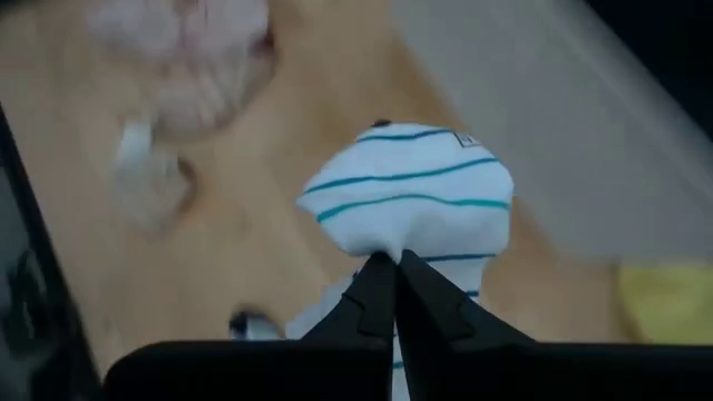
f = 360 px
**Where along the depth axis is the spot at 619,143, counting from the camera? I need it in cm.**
19.5 cm from the camera.

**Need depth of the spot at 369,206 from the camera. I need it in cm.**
Approximately 10.9 cm.

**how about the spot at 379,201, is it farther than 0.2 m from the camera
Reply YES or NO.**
NO.

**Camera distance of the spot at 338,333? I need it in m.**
I'd say 0.060 m.

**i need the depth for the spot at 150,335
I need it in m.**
Around 0.370 m.

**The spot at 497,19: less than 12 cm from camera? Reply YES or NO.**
NO.

